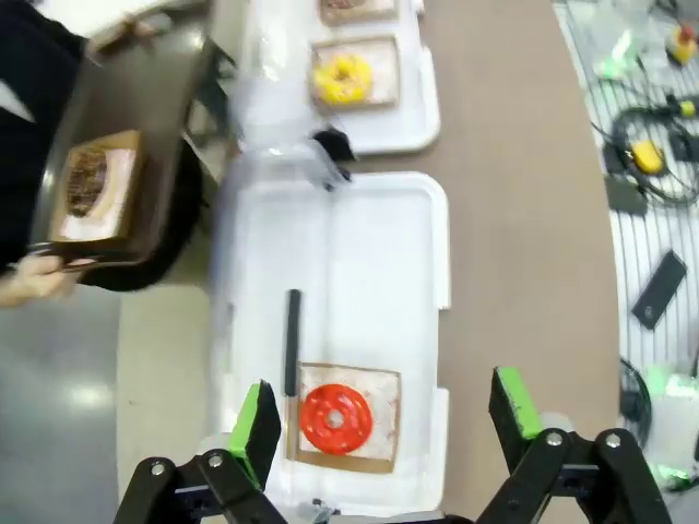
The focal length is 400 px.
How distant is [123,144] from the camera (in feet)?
1.349

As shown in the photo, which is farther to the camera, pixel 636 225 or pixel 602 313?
pixel 636 225

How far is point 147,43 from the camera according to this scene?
47.6cm

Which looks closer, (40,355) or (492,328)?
(492,328)

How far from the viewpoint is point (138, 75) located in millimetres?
463

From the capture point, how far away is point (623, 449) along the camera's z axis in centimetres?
7.9

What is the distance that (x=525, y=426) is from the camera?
10.1cm

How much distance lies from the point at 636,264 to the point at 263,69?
75.1 cm

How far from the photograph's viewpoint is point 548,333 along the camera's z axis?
18.49 inches

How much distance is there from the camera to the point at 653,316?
0.545 metres

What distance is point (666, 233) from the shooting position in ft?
1.900

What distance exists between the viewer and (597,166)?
1.619 feet

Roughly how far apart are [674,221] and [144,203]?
882 mm

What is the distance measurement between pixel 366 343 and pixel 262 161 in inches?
12.16

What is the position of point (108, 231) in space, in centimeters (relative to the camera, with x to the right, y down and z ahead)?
(-27.0, -4.0, 38.8)

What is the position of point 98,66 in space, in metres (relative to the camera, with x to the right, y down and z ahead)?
(-0.409, -0.329, 0.496)

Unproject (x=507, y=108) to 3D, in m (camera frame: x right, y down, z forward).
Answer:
(0.241, -0.241, 0.536)

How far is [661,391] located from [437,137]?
0.579 metres

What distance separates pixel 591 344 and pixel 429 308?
0.230m

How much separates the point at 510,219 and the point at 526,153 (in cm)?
10.8

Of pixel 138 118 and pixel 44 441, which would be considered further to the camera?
pixel 44 441

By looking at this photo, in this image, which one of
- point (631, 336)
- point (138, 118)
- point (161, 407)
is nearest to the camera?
point (138, 118)

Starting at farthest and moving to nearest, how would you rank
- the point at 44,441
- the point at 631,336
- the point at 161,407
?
the point at 44,441 → the point at 161,407 → the point at 631,336
